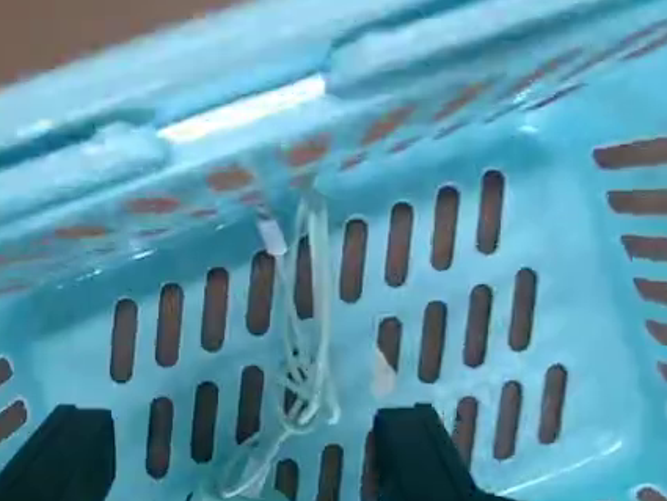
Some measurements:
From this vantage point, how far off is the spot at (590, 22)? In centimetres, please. Its depth is about 11.1cm.
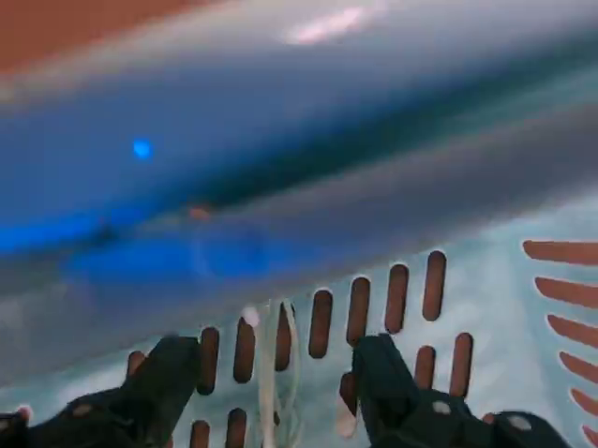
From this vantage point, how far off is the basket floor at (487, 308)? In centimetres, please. Its depth is about 19.5cm.
